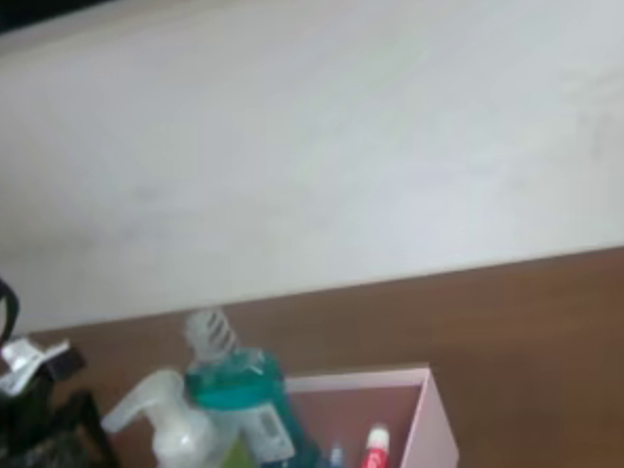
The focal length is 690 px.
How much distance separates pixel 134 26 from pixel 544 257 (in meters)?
0.521

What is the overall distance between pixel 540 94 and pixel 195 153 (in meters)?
0.403

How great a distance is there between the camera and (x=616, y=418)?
20.45 inches

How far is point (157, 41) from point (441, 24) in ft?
1.029

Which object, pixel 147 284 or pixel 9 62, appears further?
pixel 147 284

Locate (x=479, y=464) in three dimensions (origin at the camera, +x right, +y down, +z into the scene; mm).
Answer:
(133, 183, 534)

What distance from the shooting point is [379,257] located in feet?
2.710

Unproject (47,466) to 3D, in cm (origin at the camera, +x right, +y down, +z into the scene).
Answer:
(-3.1, 2.7, 8.7)

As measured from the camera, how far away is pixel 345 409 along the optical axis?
0.563 m

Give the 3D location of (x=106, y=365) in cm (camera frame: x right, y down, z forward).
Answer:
(-24.5, 16.0, 89.2)

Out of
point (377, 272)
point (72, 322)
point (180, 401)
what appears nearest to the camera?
point (180, 401)

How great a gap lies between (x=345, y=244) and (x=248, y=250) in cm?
12.9

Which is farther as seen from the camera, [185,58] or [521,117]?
[185,58]

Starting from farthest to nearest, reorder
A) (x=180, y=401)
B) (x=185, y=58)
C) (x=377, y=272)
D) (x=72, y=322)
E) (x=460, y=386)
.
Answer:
(x=72, y=322) → (x=377, y=272) → (x=185, y=58) → (x=460, y=386) → (x=180, y=401)

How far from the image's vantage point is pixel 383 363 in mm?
694

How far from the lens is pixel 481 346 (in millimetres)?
660

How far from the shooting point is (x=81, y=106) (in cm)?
85.3

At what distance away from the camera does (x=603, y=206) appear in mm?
706

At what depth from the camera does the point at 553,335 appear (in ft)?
2.086

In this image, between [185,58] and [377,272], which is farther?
[377,272]

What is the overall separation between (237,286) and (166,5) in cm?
35.5

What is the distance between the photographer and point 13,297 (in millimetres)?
661

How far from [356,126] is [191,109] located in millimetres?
193
